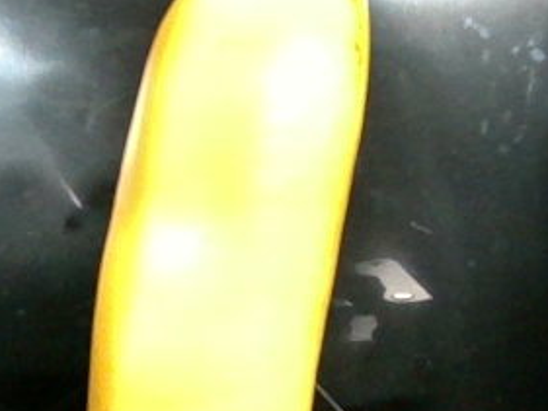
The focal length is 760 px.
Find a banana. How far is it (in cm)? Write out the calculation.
Pixel: (221, 250)
Endpoints: (108, 236), (335, 259)
Size in pixels = sqrt((335 - 108)**2 + (259 - 236)**2) = 228 px
Real size ~ 3.2 cm
Depth = focal length * real size / size in pixels = 760 * 3.2 / 228 = 10.7 cm
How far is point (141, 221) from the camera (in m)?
0.104
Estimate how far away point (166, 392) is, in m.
0.103
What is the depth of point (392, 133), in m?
0.145
